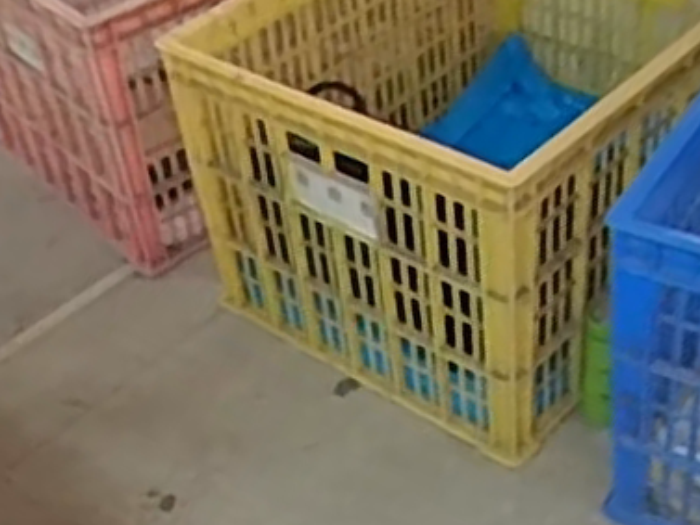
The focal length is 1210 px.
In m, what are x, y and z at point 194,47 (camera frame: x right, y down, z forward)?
(-0.220, -0.304, 1.695)

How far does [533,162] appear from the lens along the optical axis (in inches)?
54.85

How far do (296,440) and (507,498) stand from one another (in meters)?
0.333

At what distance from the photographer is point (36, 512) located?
1.783 metres

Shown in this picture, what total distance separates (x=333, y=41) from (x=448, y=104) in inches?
15.17

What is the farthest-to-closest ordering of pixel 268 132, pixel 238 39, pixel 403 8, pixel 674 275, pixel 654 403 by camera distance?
pixel 403 8 > pixel 238 39 > pixel 268 132 > pixel 654 403 > pixel 674 275

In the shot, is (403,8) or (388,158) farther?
(403,8)

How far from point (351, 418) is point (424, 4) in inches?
31.81

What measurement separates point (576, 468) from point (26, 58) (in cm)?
128.4

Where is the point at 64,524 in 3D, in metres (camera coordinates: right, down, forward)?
(-0.415, 0.380, 1.757)

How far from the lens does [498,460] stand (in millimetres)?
1747

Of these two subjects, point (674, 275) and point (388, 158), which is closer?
point (674, 275)

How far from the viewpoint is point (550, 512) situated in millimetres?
1684

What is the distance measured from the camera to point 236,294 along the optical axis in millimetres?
2045

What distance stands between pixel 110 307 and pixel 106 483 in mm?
435

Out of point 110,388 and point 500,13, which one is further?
point 500,13

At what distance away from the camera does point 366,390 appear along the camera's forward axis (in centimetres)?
188.2

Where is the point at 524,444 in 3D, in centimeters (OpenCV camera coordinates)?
(25.1, 26.2, 174.6)

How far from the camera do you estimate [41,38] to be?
2131mm

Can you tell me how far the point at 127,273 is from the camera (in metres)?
2.242

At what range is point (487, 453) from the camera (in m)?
1.752

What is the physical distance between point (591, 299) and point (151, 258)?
2.930 ft

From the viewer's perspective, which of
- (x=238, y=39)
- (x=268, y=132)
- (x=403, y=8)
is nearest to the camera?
(x=268, y=132)
